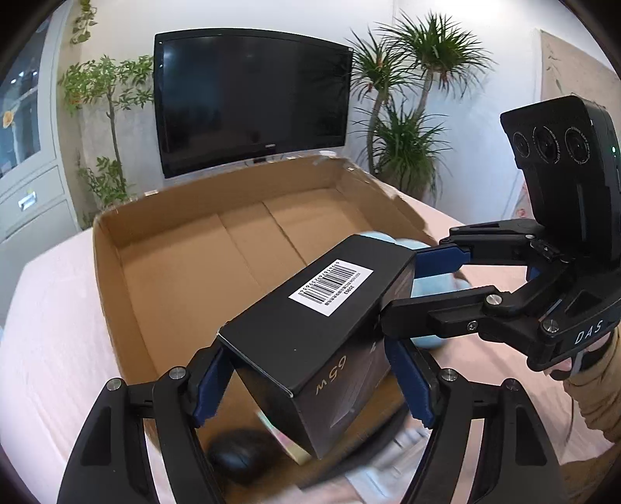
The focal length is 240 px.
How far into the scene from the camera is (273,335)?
0.287 ft

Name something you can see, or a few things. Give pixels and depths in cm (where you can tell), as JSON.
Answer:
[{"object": "black carton", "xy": [311, 333], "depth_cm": 8.7}, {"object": "coloured cube", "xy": [287, 442]}, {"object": "light blue plush toy", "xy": [431, 291]}, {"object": "pink table", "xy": [51, 341]}, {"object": "white barcode label", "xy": [332, 289], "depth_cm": 10.6}, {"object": "big open cardboard box", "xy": [113, 279], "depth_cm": 21.3}]

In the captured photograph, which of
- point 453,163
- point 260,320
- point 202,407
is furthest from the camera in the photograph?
point 453,163

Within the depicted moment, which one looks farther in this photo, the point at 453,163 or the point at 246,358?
the point at 453,163

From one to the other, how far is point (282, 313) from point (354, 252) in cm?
5.5

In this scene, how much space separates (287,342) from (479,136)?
2.01 m

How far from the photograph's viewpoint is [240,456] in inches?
5.78

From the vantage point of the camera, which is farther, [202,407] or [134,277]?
[134,277]

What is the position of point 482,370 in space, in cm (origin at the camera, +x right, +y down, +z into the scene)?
(26.4, 16.5, 26.6)

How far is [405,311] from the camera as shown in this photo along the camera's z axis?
90 millimetres

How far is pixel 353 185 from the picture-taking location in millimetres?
423

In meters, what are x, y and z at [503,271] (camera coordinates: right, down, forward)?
(0.496, 0.023, 0.463)

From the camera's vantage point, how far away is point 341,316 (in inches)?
3.63

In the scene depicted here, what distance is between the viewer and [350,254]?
0.420ft

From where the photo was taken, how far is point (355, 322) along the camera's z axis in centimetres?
8.9

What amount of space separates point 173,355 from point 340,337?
0.23 metres

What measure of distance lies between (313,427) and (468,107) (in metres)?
2.03

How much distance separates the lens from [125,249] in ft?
0.90
